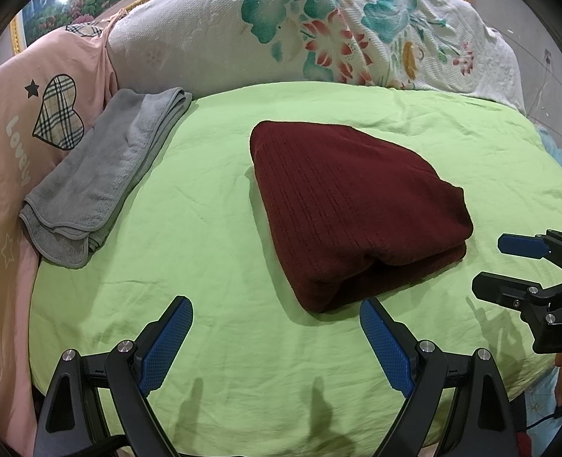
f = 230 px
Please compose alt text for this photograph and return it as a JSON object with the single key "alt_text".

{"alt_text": "Robotic grippers with blue pads in front of a dark red fabric item and a grey cloth on a light green sheet."}

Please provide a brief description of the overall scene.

A dark red fabric item lies loosely folded on a light green sheet, with a grey cloth to its left. Pink fabric with a checked heart hangs along the left side, and a white floral textile lies at the back. Black robotic grippers with blue pads are visible at the bottom and right edges.

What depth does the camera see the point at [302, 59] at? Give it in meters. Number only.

0.467

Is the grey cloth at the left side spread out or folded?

The grey cloth is folded.

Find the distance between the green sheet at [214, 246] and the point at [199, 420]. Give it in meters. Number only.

0.188

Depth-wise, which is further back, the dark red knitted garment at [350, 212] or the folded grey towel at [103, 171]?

folded grey towel

